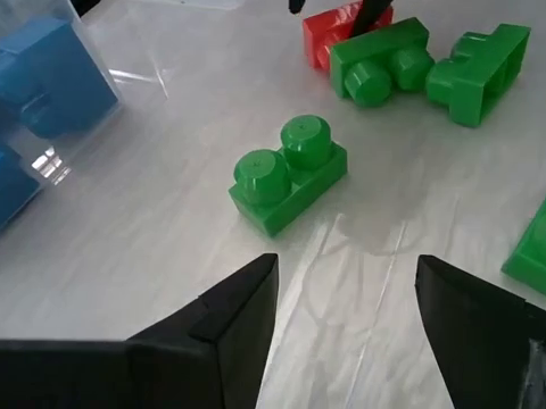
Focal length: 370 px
the surface at 429,252 ↔ the green two-stud block @ 288,172 distance (cm): 8.5
the surface at 234,126 ↔ the surface at 88,165 distance (cm): 10.6
the surface at 304,300 ↔ the surface at 248,293 distance (cm): 11.0
the surface at 300,295 ↔ the surface at 367,382 distance (cm): 5.0
the green two-stud block @ 288,172 z distance from camera (cm): 20.0
the surface at 234,126 depth from viewpoint (cm): 26.1
the surface at 304,300 observed depth (cm): 18.3
the surface at 248,293 camera distance (cm): 7.9
